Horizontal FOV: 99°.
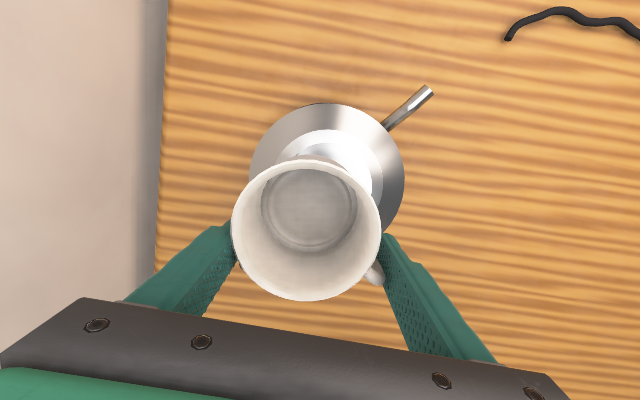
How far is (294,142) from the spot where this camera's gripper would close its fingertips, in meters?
0.142

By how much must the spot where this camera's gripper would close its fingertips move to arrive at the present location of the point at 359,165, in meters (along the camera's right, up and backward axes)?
(0.048, 0.066, -0.106)

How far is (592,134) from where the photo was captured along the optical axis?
510 mm

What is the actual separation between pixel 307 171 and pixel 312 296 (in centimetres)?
8.4

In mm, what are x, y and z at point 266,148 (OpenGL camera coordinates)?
(-62, 60, -320)

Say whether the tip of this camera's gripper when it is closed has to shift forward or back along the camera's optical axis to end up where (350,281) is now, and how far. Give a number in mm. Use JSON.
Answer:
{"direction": "back", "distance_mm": 54}

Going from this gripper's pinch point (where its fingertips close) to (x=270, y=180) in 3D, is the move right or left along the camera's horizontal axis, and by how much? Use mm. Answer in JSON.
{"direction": "left", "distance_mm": 31}

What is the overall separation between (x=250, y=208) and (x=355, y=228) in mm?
74

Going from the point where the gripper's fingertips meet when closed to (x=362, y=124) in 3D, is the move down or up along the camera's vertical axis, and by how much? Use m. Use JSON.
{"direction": "up", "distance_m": 0.113}

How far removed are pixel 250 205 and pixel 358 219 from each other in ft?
0.244

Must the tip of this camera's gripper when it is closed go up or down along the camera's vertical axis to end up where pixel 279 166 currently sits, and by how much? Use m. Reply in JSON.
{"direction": "up", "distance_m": 0.043}

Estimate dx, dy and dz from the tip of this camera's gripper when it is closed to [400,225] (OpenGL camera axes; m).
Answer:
(0.166, -0.025, -0.347)

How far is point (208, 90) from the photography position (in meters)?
0.490

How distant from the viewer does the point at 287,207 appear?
200 millimetres

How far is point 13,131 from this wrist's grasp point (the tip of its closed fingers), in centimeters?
35.4

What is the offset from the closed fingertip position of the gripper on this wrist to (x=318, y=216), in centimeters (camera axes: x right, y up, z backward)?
(0.2, 1.4, 0.5)

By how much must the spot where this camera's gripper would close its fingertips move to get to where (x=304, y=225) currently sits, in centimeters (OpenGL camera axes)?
(-0.8, 0.8, 0.3)

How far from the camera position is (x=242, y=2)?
45.6 cm

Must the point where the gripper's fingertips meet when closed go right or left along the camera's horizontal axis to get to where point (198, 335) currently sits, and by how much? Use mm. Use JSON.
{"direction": "left", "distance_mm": 26}

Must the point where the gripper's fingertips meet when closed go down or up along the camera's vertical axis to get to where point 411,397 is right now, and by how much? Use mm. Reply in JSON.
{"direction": "down", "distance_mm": 17}
